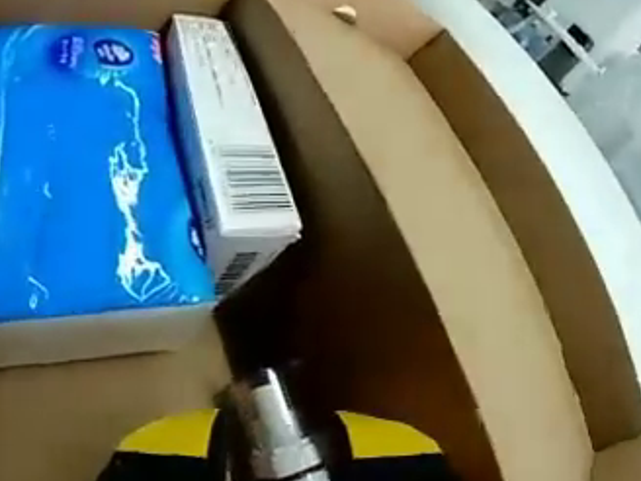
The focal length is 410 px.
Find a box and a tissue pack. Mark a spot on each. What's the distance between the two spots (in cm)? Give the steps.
Box: at (251, 219), depth ≈ 12.5 cm
Tissue pack: at (55, 239), depth ≈ 10.4 cm
Difference across the image ≈ 5.4 cm
Depth difference = 12.5 - 10.4 = 2.1 cm
Straight-line distance = √(difference across the image² + depth difference²) = √(5.4² + 2.1²) = 5.8 cm
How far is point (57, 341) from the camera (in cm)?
11.2
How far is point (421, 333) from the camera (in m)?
0.10
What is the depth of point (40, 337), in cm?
10.5
